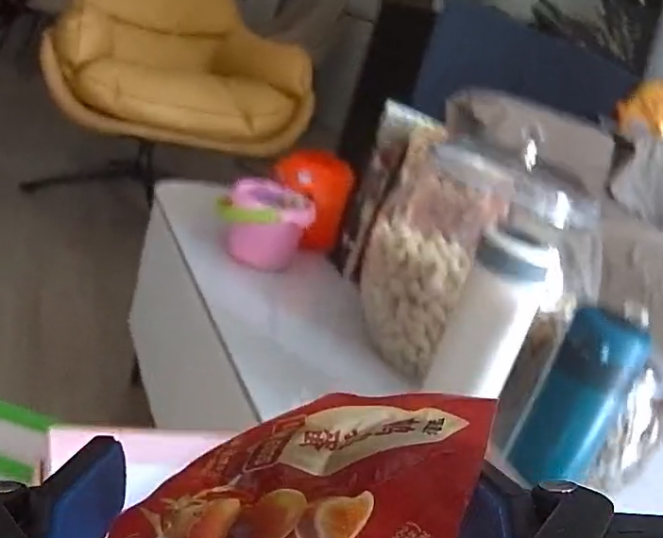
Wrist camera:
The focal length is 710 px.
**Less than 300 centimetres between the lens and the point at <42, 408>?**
yes

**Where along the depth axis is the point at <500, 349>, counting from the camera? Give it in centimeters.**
about 56.3 centimetres

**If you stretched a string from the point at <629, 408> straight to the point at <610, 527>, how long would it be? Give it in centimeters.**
about 57.5 centimetres

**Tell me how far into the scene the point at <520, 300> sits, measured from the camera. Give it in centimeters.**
about 54.5 centimetres

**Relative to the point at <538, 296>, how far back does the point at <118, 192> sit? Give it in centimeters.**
about 164.8 centimetres

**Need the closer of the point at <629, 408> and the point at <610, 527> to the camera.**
the point at <610, 527>

